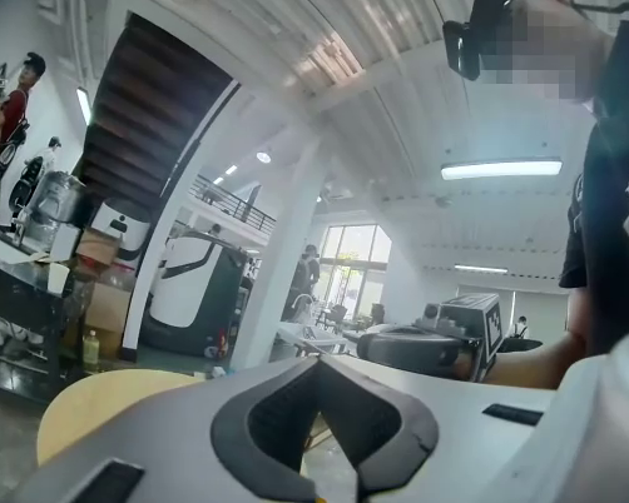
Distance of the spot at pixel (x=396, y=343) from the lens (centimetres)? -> 15 centimeters.
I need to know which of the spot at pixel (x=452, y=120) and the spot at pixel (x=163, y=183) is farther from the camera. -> The spot at pixel (x=163, y=183).
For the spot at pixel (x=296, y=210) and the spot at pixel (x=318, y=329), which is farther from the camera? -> The spot at pixel (x=318, y=329).
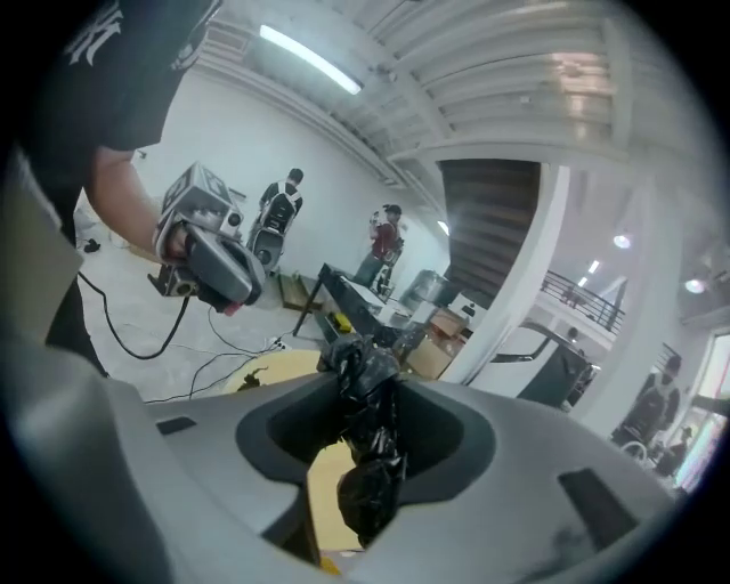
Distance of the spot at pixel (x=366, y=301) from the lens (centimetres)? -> 114 centimeters.
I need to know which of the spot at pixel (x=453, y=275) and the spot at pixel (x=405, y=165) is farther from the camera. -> The spot at pixel (x=453, y=275).
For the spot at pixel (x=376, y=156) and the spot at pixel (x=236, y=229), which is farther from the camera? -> The spot at pixel (x=376, y=156).
